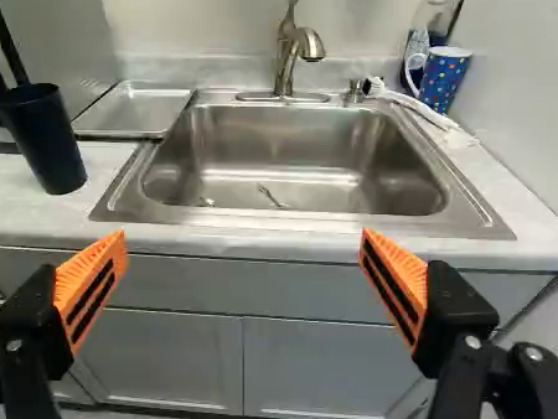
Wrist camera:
Please check if the dark cup seen at (44,143)'s width goes beyond 8 inches.
No
Measure longest side of the dark cup seen at (44,143). Measure in inches. Reply in plain English.
Looks like 6.9 inches.
how far away is the spotted cup seen at (443,81) from the camera in this shot
Measure in inches. Reply in plain English.
I'd estimate 25.2 inches.
Hey, which is nearer the camera, the metal tray or the sink? Reply in plain English.
Going with the sink.
Which is nearer to us in this shot, the microwave or the dark cup seen at (44,143)? Reply in plain English.
The dark cup is the nearer one.
